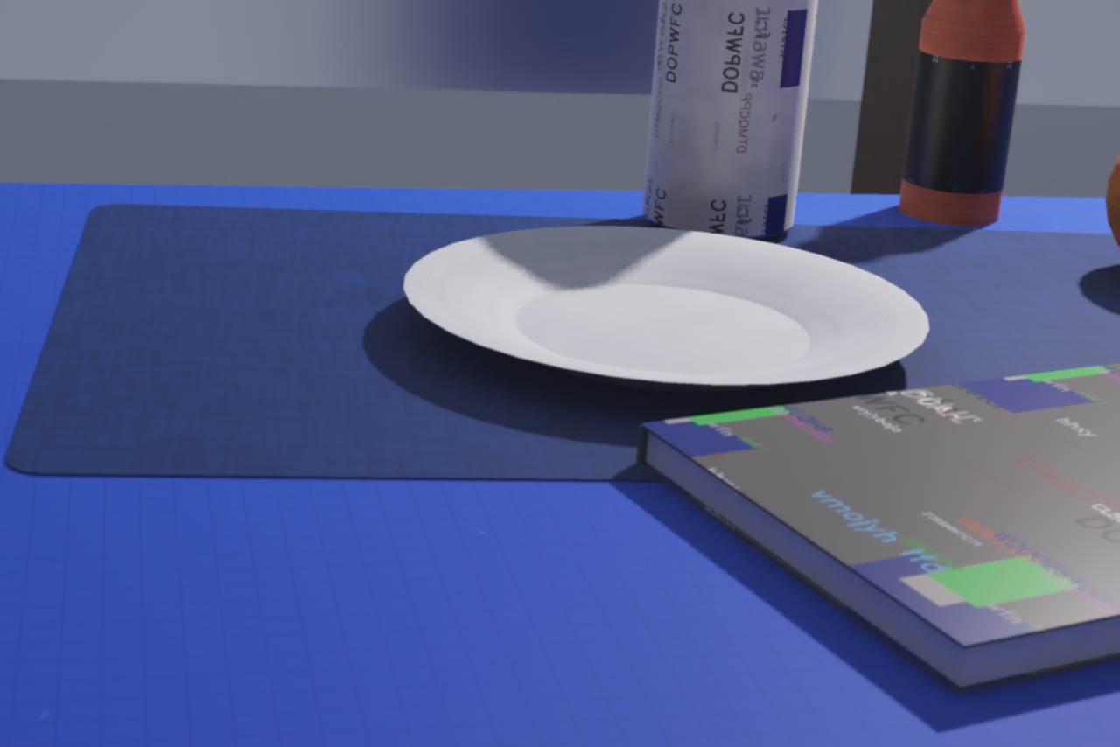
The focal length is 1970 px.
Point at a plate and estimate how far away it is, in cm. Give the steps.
Position in the image: (666, 307)
Edges: (405, 283), (926, 335)
Size in pixels = √((926 - 405)² + (335 - 283)²) = 524 px
True size ≈ 18.3 cm
Distance from the camera = focal length × true size / size in pixels = 1970 × 18.3 / 524 = 68.8 cm
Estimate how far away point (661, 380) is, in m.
0.616
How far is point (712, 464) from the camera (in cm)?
56.1
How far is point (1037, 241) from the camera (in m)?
0.876
